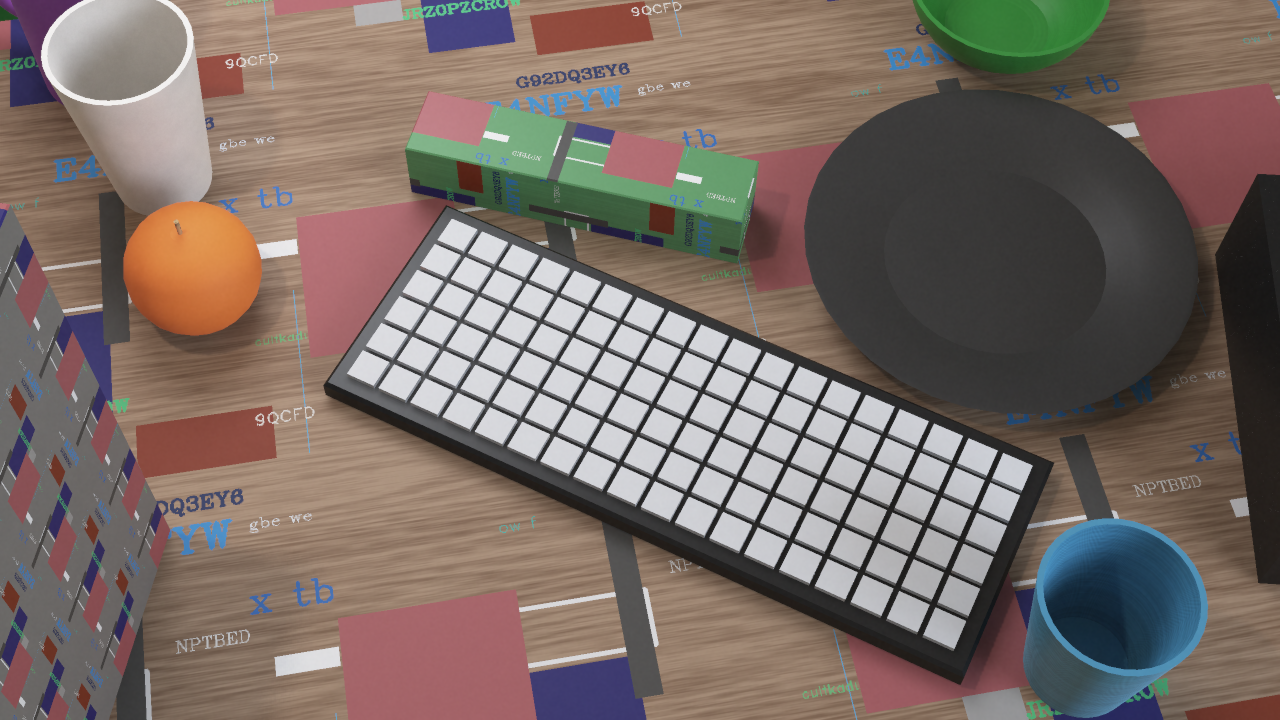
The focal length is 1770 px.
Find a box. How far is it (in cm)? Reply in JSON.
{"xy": [582, 176], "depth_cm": 95.9}
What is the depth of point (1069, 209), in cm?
99.9
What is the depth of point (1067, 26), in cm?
105.7
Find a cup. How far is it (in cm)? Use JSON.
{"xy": [1110, 615], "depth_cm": 86.1}
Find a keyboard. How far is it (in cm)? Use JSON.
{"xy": [698, 439], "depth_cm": 90.4}
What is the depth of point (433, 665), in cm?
85.7
